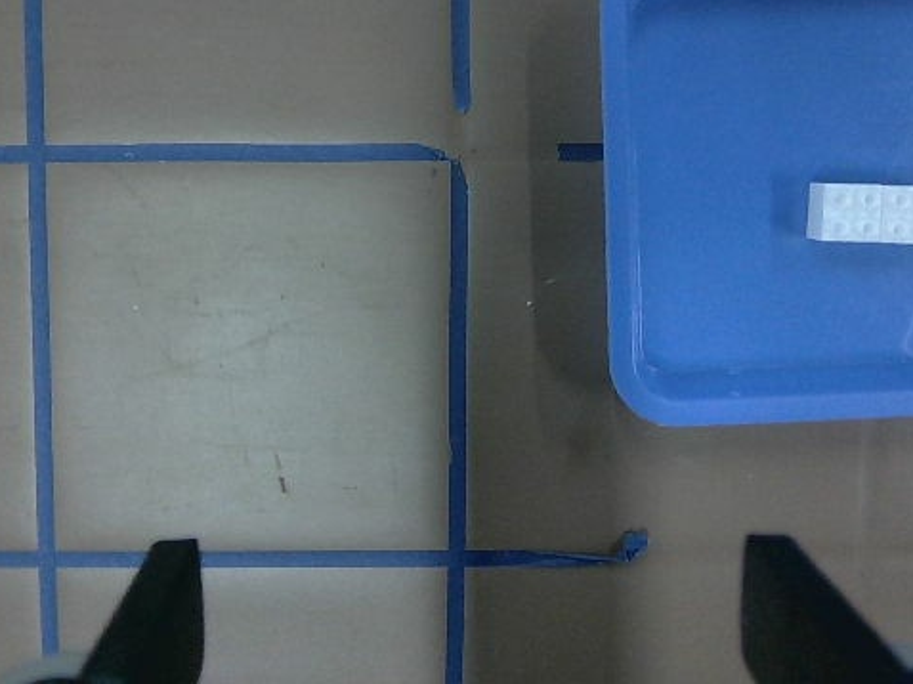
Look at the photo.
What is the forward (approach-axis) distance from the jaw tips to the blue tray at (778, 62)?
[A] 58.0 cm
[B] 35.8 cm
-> B
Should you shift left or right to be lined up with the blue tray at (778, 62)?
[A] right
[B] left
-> A
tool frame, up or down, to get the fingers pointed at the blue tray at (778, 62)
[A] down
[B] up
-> B
